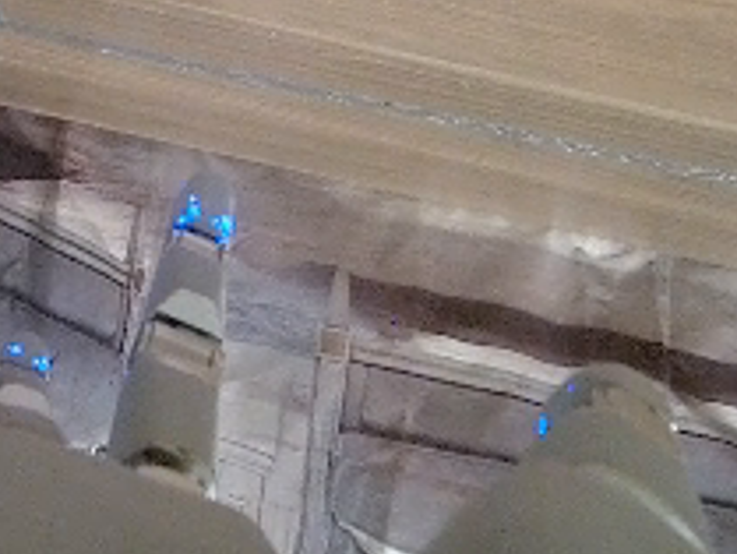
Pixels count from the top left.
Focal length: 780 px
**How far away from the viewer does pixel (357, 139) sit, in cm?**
55.3

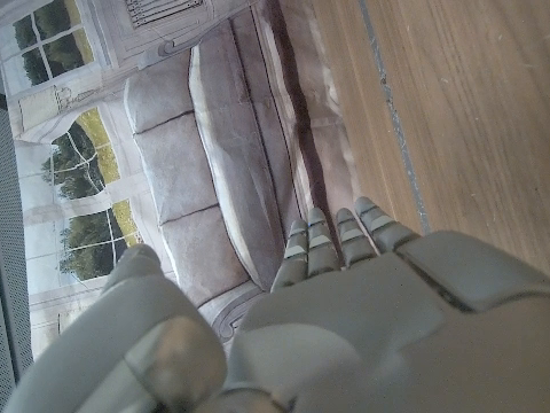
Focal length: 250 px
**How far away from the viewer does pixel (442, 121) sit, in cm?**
19.8

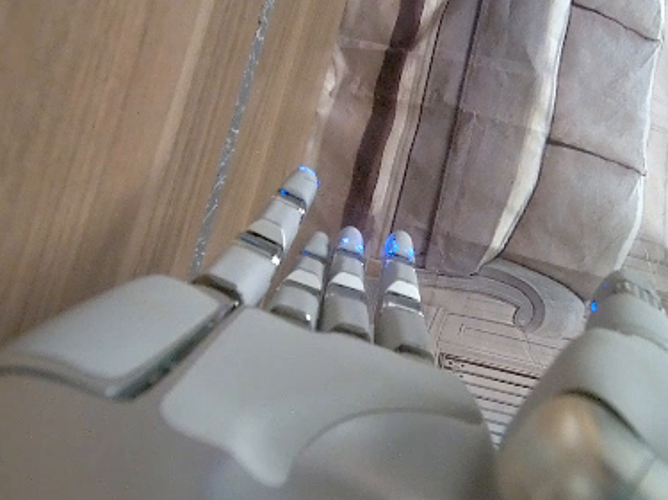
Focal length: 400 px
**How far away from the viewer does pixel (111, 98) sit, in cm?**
16.9

